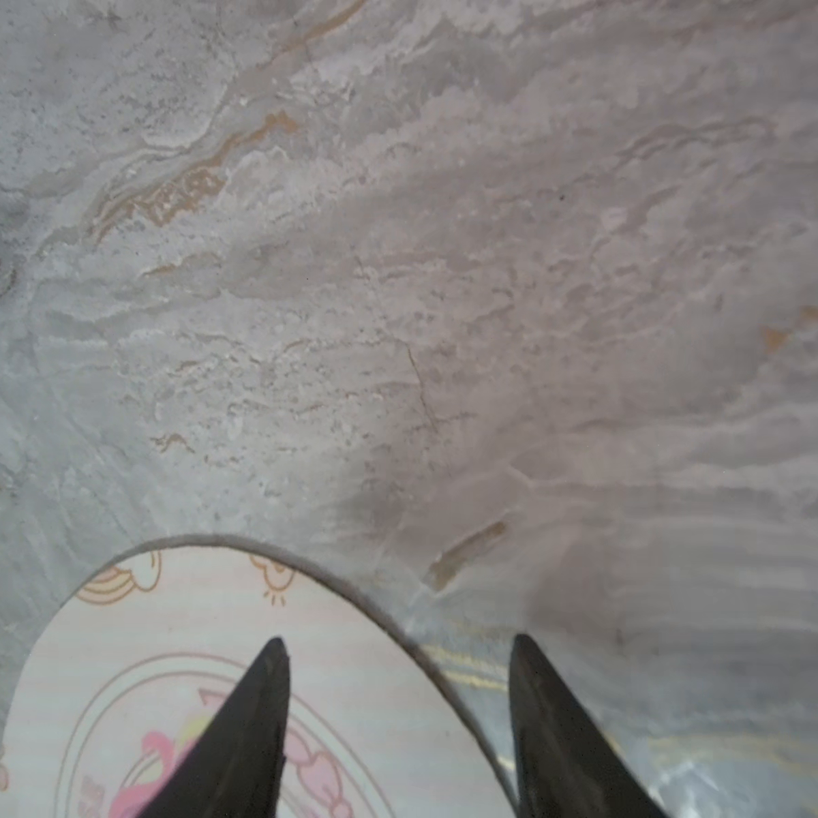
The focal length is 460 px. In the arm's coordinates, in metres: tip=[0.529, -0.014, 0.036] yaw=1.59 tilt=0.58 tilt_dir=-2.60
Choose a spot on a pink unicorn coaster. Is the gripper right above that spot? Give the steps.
Pink unicorn coaster: at (172, 639)
Going straight down, the gripper lands at: (430, 630)
Offset right in the picture ~ -0.078 m
Offset up in the picture ~ -0.012 m
Picture right, in the arm's axes = (cos(yaw), sin(yaw)) = (cos(1.59), sin(1.59)) = (-0.019, 1.000)
Picture up, in the arm's axes = (-sin(yaw), cos(yaw)) = (-1.000, -0.019)
Move = offset right * picture right + offset up * picture up = -0.078 * (-0.019, 1.000) + (-0.012) * (-1.000, -0.019) = (0.013, -0.078) m
Target = tip + move = (0.529, -0.014) + (0.013, -0.078) = (0.542, -0.092) m
Length of the move = sqrt(0.013**2 + (-0.078)**2) = 0.079 m
Lined up (within 0.02 m)? 0.079 >= 0.02, so no
